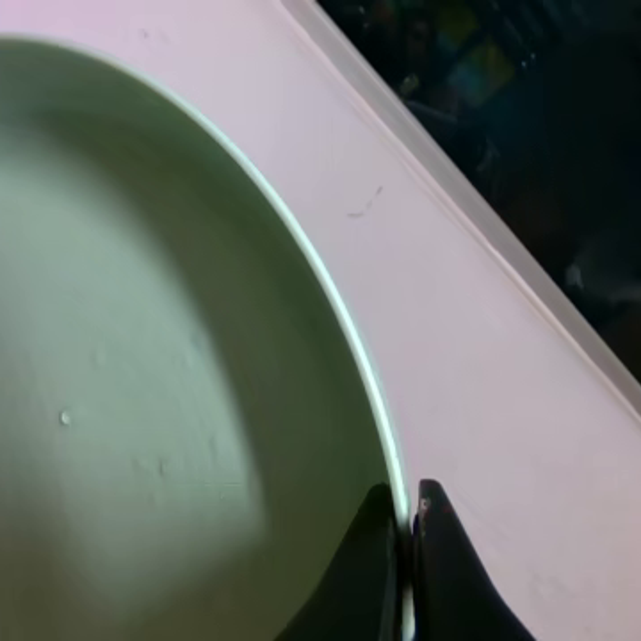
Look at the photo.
would 0.1 m of forward travel leave the gripper short of the pale mint green plate at pixel (98, 357)
Yes or no?
=> no
In the wrist image, what vertical offset does the pale mint green plate at pixel (98, 357) have from the end effector's pointing axis (m)? Digits only. Use signs: + is up.
=> 0.006
Could you tell me how far to the left or right the pale mint green plate at pixel (98, 357) is from the fingers (m)? Digits only. Use signs: + is left.
=> 0.070
